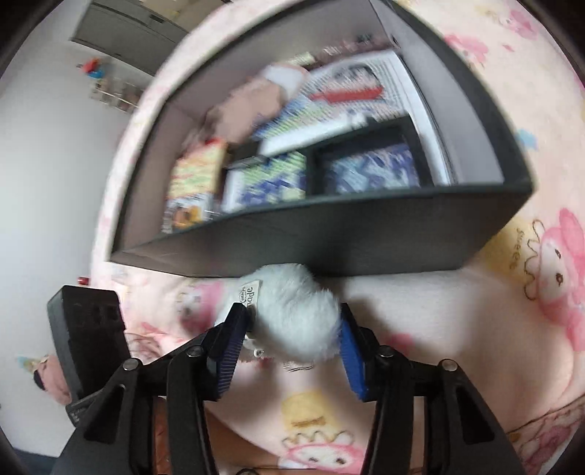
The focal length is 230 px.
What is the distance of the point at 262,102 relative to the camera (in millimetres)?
176

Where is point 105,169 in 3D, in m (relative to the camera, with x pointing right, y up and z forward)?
(-1.835, 0.804, 1.583)

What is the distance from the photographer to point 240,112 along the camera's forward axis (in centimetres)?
18.4

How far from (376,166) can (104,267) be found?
2.401 feet

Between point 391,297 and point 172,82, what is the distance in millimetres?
901

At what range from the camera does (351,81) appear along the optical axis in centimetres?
13.4

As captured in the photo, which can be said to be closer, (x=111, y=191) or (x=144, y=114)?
(x=144, y=114)

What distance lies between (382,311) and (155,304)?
0.287 metres

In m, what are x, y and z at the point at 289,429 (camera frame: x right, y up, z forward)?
(0.000, -0.122, 0.118)

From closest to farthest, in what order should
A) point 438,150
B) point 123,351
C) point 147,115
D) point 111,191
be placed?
point 438,150 → point 123,351 → point 147,115 → point 111,191

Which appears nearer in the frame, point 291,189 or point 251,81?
point 291,189

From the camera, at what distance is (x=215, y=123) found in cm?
21.5

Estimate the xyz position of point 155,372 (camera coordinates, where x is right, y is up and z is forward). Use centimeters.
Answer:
(-5.1, -4.6, 6.5)

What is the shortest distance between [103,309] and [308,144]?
225mm

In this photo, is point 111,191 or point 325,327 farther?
point 111,191

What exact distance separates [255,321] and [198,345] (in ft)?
0.144

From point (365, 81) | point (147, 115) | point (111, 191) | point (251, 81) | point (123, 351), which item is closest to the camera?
point (365, 81)

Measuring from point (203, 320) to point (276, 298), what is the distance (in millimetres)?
121

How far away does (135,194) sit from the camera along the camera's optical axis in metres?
0.212

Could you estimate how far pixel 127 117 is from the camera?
1.646m

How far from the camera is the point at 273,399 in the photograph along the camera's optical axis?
0.443ft

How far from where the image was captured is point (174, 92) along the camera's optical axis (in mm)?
218

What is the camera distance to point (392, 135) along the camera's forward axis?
0.327 feet
